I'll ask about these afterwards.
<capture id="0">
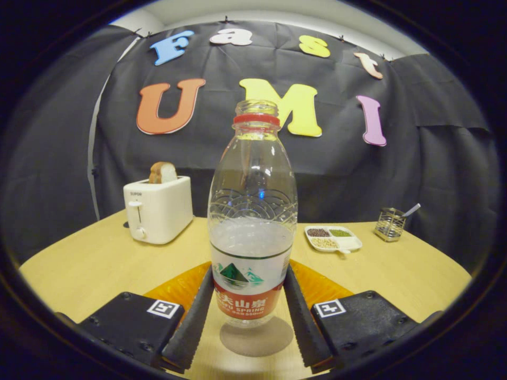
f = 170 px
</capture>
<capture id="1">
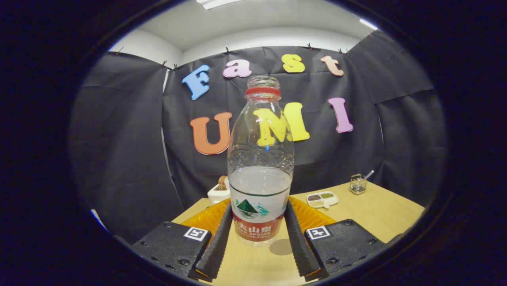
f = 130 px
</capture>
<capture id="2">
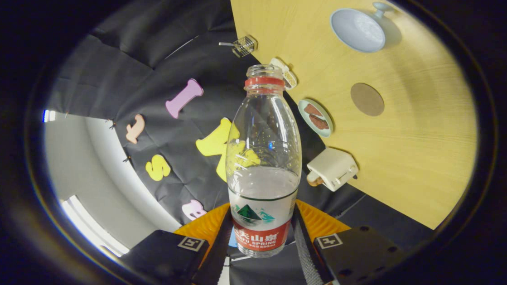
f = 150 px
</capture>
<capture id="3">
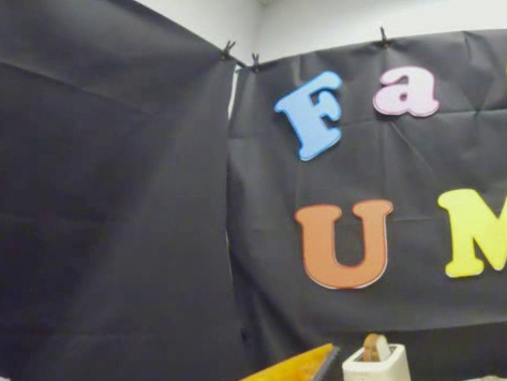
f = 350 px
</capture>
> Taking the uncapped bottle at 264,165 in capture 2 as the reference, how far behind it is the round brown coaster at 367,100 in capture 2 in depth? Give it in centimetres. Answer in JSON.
{"answer_cm": 17.4}
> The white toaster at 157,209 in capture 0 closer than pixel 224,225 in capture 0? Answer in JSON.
{"answer": false}
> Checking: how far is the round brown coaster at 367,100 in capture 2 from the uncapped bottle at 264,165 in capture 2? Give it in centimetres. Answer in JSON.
{"answer_cm": 34.9}
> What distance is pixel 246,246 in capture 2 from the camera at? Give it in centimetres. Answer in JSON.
{"answer_cm": 10.8}
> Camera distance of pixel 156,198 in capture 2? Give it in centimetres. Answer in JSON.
{"answer_cm": 103.9}
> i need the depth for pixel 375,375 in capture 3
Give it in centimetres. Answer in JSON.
{"answer_cm": 64.9}
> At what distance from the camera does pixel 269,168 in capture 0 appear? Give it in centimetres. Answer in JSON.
{"answer_cm": 9.8}
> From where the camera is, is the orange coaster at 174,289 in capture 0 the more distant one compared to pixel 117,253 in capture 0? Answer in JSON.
{"answer": false}
